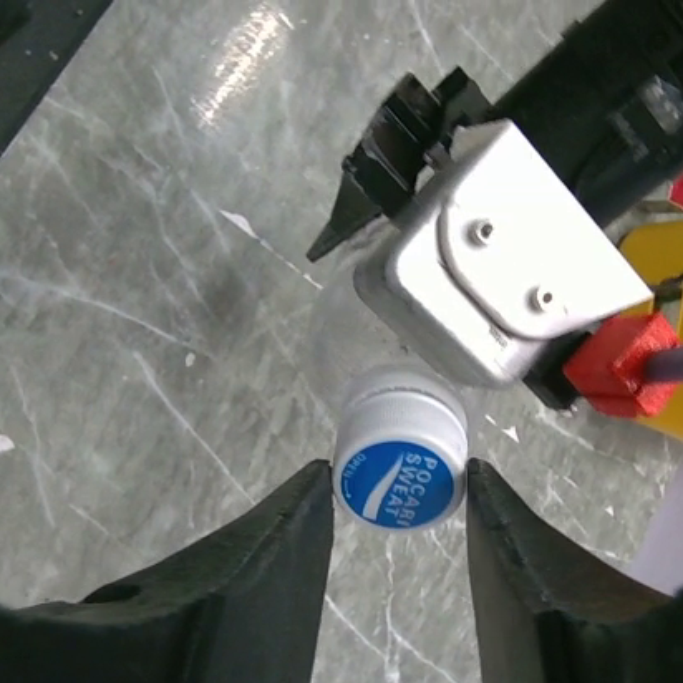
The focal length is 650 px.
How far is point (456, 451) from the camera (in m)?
0.139
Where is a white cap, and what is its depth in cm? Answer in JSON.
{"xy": [402, 431], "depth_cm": 13.6}
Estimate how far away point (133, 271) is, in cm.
36.1
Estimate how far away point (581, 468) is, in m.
0.654
